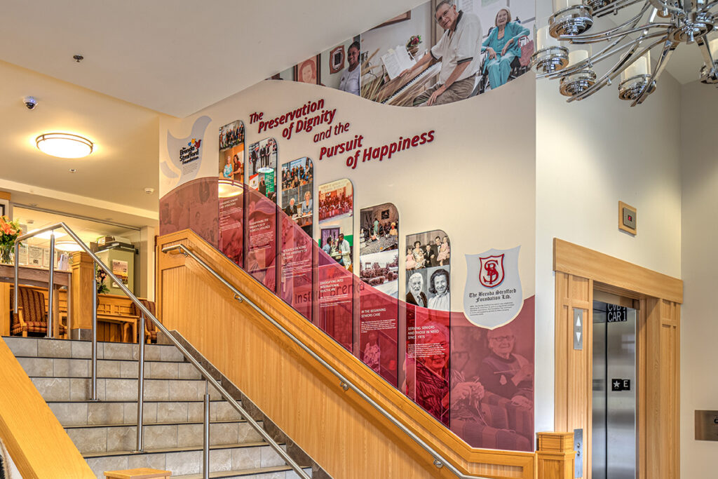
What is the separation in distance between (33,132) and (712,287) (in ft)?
23.4

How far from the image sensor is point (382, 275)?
15.6ft

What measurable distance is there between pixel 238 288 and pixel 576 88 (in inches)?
154

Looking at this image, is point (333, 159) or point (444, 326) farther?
point (333, 159)

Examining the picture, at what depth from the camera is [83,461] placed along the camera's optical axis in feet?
8.02

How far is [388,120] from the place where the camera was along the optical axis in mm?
4922

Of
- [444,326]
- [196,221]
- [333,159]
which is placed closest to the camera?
[444,326]

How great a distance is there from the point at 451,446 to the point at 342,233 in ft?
5.69

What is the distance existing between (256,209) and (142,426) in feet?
6.99

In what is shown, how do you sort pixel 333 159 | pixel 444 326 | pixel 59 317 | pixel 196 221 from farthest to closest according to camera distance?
1. pixel 59 317
2. pixel 196 221
3. pixel 333 159
4. pixel 444 326

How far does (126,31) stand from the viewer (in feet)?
17.0

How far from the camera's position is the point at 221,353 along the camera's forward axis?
19.8 feet

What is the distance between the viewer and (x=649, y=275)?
5.42 m

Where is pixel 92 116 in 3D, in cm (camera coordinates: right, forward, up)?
(-283, 725, 130)

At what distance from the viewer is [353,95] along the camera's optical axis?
5234 mm

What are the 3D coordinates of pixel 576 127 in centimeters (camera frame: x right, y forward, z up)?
(146, 459, 75)

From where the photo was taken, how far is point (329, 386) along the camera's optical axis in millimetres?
5027

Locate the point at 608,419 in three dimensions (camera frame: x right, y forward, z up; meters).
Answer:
(1.97, 5.37, -1.41)

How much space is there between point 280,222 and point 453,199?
176cm

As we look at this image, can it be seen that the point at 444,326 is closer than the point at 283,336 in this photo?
Yes

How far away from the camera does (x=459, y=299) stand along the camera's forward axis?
14.1ft

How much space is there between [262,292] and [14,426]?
3.28 m

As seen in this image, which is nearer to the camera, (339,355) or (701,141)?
(339,355)
